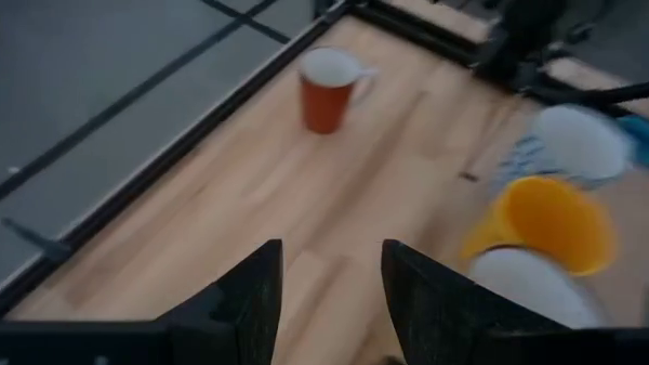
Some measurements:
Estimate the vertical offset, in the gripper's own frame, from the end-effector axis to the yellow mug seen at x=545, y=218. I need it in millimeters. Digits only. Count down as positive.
69

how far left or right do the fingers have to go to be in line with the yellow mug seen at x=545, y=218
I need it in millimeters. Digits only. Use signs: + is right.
206

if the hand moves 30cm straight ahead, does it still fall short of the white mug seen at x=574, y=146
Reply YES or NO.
NO

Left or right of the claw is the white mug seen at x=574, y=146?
right

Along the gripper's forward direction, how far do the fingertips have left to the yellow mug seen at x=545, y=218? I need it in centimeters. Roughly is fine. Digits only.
19

